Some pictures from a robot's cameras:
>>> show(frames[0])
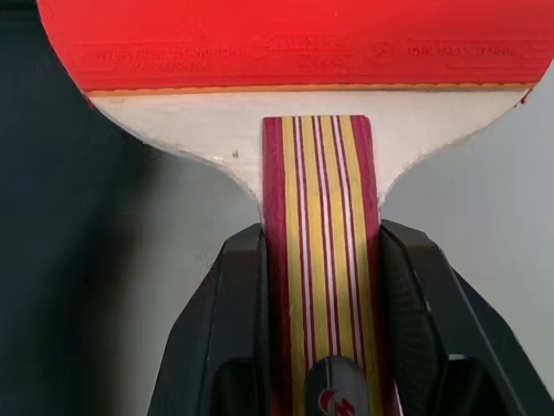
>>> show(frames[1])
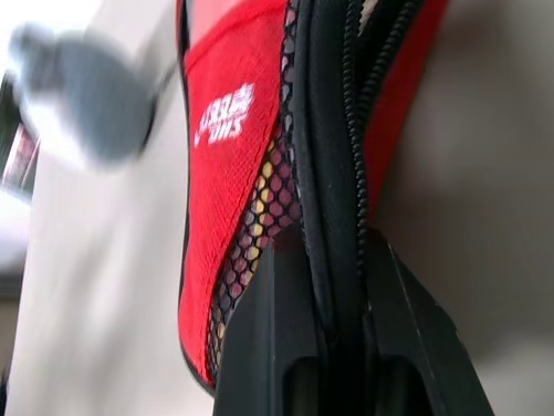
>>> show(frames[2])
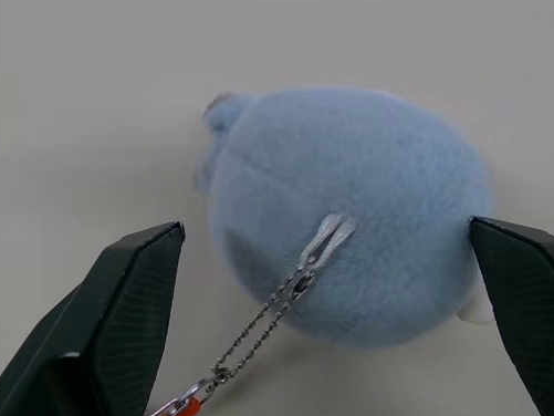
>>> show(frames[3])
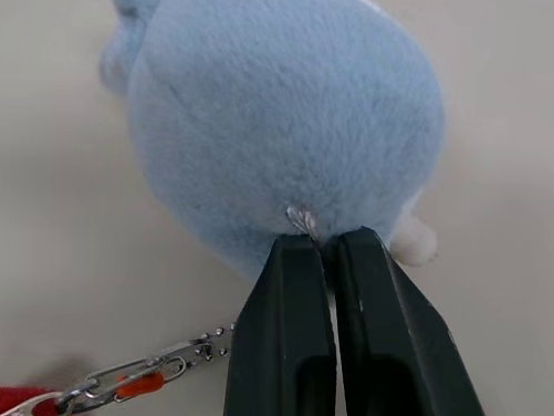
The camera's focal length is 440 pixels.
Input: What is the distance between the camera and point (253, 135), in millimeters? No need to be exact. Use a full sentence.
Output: From the look of it, point (253, 135) is 82 millimeters from the camera.
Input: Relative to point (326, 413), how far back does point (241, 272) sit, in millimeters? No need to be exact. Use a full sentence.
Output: The depth gap between point (326, 413) and the farther point (241, 272) is 35 millimeters.
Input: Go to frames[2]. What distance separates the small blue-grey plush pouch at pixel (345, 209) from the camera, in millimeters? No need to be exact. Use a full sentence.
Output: The camera is separated from the small blue-grey plush pouch at pixel (345, 209) by 97 millimeters.
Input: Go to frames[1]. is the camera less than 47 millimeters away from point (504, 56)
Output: Nope.
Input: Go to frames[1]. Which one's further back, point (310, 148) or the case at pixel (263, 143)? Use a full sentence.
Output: Of the two, point (310, 148) and the case at pixel (263, 143), the farther is the case at pixel (263, 143).
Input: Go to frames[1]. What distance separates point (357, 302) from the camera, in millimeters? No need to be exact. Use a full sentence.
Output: The camera depth at point (357, 302) is 68 millimeters.
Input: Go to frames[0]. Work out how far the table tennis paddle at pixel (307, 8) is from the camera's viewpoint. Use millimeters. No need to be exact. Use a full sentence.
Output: The camera sees the table tennis paddle at pixel (307, 8) at a depth of 109 millimeters.
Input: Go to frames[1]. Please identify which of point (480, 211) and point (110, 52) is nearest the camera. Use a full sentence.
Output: Comparing point (480, 211) with point (110, 52), the nearer to the camera is point (480, 211).
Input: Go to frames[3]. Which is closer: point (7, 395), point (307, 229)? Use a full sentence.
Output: Of the two, point (7, 395) and point (307, 229), the one nearest the camera is point (307, 229).
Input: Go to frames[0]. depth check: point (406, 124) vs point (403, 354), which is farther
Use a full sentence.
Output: Checking point (406, 124) against point (403, 354), the farther from the camera turns out to be point (406, 124).
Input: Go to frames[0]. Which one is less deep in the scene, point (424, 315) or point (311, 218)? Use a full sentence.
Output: Comparing point (424, 315) with point (311, 218), the nearer to the camera is point (424, 315).
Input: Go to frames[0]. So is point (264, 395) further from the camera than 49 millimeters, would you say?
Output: Yep.
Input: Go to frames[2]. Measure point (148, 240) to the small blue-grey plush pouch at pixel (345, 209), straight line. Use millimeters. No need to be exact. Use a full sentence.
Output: As the crow flies, point (148, 240) to the small blue-grey plush pouch at pixel (345, 209) is 42 millimeters.
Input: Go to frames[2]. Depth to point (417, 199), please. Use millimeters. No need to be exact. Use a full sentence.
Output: The range from the camera to point (417, 199) is 97 millimeters.
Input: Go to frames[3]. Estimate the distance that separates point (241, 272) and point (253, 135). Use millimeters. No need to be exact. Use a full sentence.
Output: The distance from point (241, 272) to point (253, 135) is 34 millimeters.
